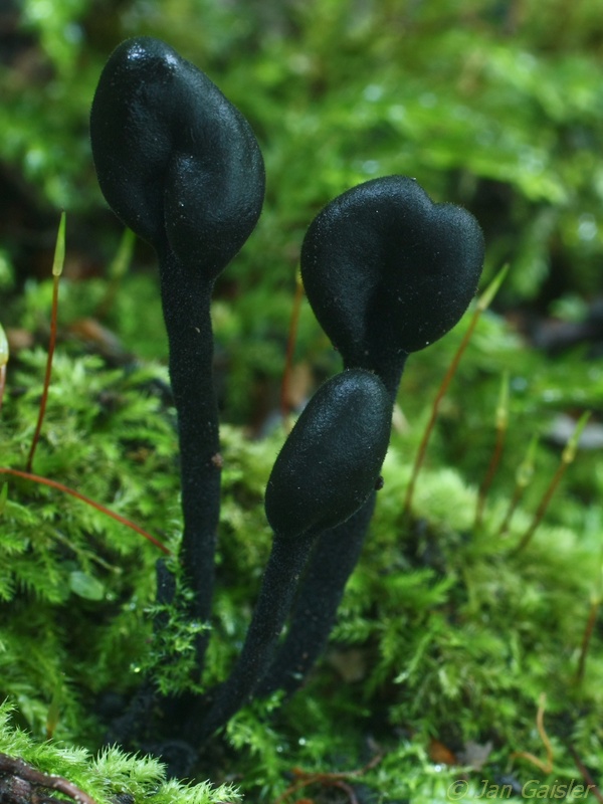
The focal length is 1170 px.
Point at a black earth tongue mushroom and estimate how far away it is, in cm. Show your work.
Position in the image: (191, 238)
Opposite edges: (161, 42), (201, 665)
Apparent size = √((201 - 161)² + (665 - 42)²) = 624 px
Actual size ≈ 4.1 cm
Depth = focal length · actual size / apparent size = 1170 · 4.1 / 624 = 7.7 cm
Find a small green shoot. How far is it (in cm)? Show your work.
Position in the image: (52, 331)
Opposite edges: (28, 471), (64, 214)
Apparent size = √((64 - 28)² + (471 - 214)²) = 260 px
Actual size ≈ 2.0 cm
Depth = focal length · actual size / apparent size = 1170 · 2.0 / 260 = 9.0 cm
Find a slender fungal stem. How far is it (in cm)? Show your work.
Position in the image: (193, 426)
Opposite edges: (169, 251), (199, 670)
Apparent size = √((199 - 169)² + (670 - 251)²) = 420 px
Actual size ≈ 3.1 cm
Depth = focal length · actual size / apparent size = 1170 · 3.1 / 420 = 8.6 cm
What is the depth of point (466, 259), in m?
0.082
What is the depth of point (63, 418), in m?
0.110
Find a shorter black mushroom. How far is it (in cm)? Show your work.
Position in the image: (375, 329)
Opposite edges: (290, 690), (411, 180)
Apparent size = √((411 - 290)² + (690 - 180)²) = 524 px
Actual size ≈ 3.7 cm
Depth = focal length · actual size / apparent size = 1170 · 3.7 / 524 = 8.3 cm
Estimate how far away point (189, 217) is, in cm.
7.6
